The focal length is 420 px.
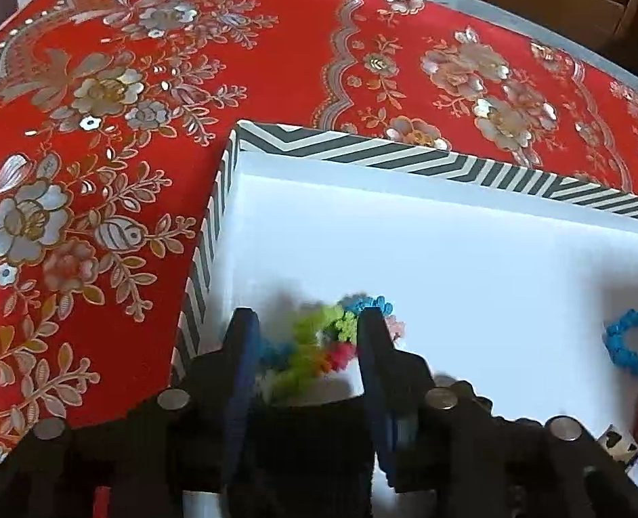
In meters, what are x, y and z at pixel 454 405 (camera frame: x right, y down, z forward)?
(0.027, 0.030, 0.077)

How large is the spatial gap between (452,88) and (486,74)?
2.24 inches

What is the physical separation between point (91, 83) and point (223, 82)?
0.298 feet

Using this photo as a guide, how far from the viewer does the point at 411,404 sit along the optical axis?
0.259 feet

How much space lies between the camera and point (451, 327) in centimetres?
18.6

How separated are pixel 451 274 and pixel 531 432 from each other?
0.441 feet

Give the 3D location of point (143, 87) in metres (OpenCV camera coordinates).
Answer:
(-0.111, -0.106, 0.231)

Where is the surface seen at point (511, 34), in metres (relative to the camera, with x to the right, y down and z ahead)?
(0.206, -0.230, 0.358)

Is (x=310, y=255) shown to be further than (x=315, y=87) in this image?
No

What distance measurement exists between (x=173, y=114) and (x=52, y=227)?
97 millimetres

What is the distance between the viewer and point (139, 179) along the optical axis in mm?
198

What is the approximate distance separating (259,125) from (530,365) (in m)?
0.17

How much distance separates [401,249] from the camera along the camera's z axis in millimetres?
201

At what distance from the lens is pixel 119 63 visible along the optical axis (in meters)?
0.24

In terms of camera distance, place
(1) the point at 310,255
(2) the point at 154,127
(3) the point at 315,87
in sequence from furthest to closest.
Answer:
(3) the point at 315,87 → (2) the point at 154,127 → (1) the point at 310,255

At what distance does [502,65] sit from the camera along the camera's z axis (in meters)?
0.33

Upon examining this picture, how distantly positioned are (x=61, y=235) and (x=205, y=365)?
132 millimetres

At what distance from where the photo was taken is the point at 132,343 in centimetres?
15.9

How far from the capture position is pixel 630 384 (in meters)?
0.19

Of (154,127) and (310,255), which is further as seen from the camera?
(154,127)

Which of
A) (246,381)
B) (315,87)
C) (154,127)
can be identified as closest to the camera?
(246,381)

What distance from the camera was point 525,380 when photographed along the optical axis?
179mm
